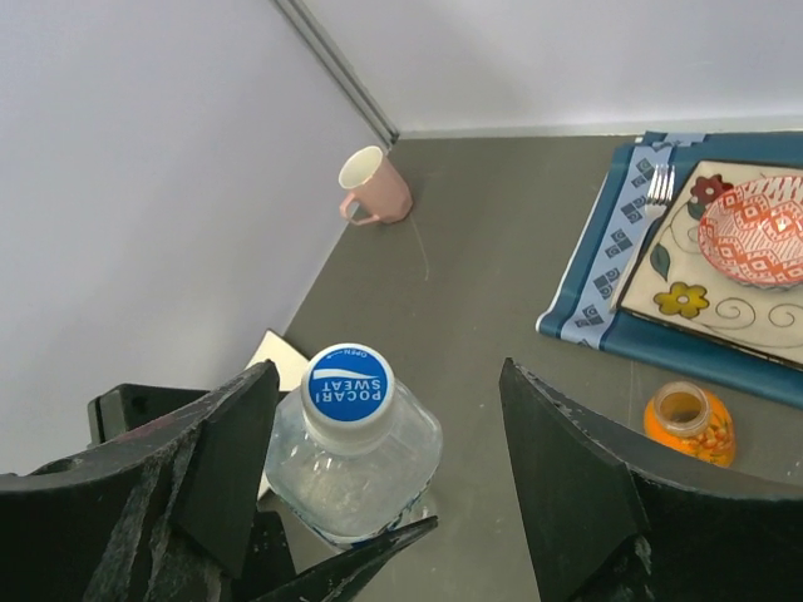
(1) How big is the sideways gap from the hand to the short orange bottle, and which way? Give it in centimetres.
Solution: right by 23.0
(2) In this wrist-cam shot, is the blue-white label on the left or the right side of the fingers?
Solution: left
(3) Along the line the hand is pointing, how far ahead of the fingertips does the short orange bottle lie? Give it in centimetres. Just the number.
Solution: 9.7
